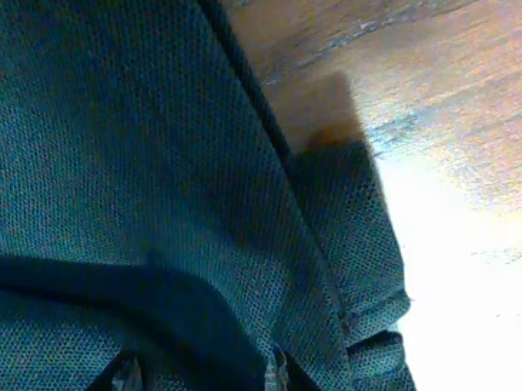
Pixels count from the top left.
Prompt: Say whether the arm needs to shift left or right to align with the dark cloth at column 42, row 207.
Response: Left

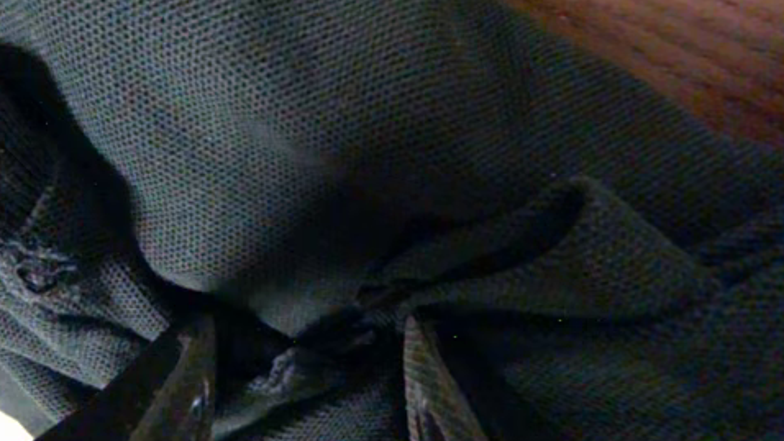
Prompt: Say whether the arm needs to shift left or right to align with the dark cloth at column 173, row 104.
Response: Left

